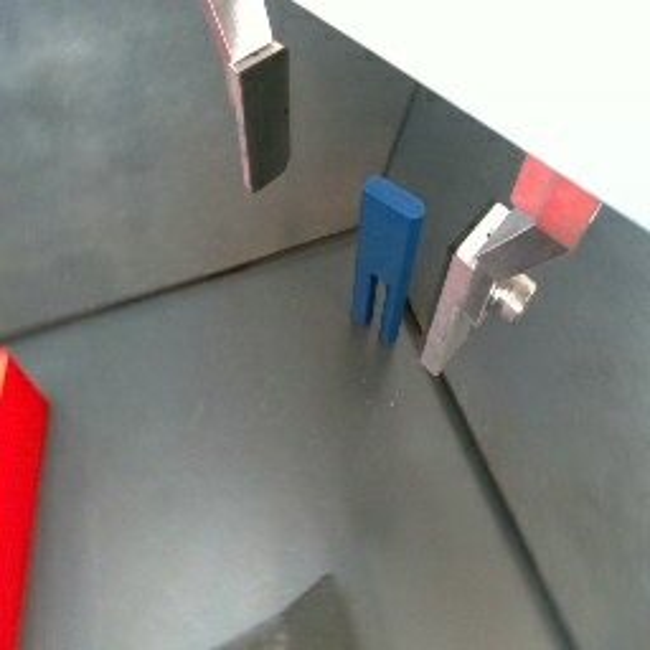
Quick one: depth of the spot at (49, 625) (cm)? 22.6 centimeters
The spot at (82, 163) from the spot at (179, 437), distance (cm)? 17.4 centimeters
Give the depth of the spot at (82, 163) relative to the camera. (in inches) 11.8 inches
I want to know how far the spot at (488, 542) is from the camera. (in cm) 25.1 centimeters
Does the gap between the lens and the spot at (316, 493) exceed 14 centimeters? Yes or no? yes
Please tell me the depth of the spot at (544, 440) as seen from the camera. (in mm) 243 millimeters
